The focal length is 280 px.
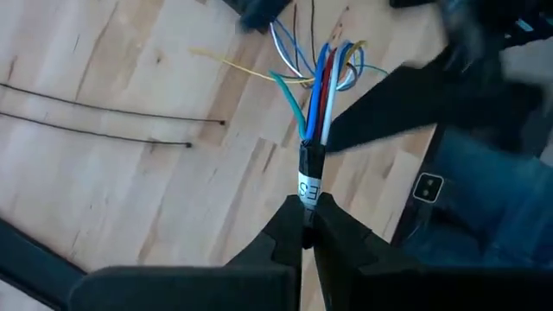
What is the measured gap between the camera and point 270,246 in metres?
0.065

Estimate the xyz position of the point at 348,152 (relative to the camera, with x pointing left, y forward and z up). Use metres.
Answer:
(-0.108, 0.434, 0.008)

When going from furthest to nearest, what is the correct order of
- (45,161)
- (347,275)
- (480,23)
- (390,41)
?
(390,41) > (45,161) > (480,23) > (347,275)

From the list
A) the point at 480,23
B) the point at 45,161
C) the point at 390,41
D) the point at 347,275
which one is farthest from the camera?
the point at 390,41

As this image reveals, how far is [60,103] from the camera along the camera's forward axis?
0.325 metres

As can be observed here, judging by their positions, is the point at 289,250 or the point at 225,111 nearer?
the point at 289,250

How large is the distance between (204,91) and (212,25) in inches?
3.35

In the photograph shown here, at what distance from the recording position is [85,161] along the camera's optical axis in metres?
0.338

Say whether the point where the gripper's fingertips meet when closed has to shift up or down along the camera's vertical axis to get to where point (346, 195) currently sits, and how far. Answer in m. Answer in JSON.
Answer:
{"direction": "down", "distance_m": 0.041}

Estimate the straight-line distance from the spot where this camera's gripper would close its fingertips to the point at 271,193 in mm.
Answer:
300

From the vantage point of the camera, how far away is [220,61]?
0.369 m

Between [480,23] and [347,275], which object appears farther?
[480,23]

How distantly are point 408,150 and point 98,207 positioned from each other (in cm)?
46.2

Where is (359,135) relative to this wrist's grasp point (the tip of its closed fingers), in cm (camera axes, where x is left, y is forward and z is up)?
(-2.8, 2.1, 3.0)

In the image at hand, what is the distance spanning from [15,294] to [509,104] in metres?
0.504

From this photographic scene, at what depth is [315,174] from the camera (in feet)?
0.319

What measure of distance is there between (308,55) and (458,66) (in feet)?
0.958

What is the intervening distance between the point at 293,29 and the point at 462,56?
299 millimetres

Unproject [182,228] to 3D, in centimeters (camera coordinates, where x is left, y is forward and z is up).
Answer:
(13.0, 37.8, -9.6)

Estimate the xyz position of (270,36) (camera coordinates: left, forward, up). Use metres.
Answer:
(0.012, 0.382, 0.166)

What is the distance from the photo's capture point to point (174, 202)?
37.1 centimetres

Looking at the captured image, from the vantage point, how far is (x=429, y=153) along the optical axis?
1.565 feet

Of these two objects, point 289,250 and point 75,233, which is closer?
point 289,250

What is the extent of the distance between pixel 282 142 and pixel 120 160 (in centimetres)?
21.3

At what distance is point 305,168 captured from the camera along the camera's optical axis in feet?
0.320

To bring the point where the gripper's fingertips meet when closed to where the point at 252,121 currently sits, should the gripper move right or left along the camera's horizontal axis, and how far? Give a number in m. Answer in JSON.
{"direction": "left", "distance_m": 0.046}

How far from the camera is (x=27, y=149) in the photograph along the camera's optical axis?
0.321m
